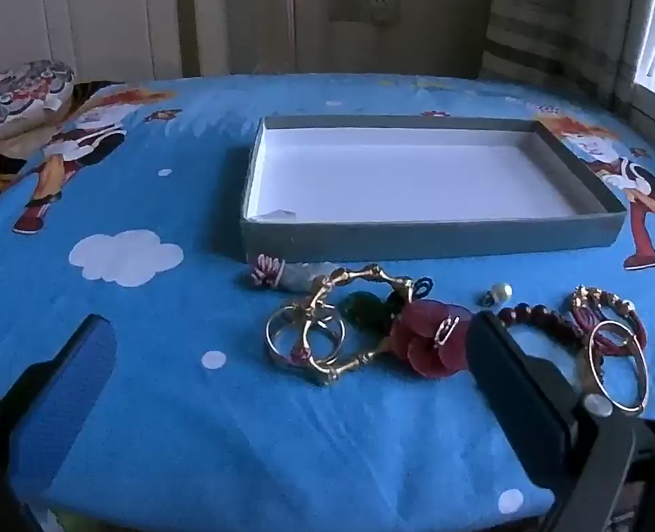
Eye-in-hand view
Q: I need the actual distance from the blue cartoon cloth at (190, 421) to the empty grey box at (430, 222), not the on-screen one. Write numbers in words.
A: eighteen centimetres
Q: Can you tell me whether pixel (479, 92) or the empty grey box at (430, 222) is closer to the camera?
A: the empty grey box at (430, 222)
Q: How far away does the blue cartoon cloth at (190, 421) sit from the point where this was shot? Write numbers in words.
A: nineteen centimetres
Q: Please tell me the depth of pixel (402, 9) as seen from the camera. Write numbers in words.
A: ninety-two centimetres
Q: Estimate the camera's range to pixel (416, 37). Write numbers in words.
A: ninety-seven centimetres
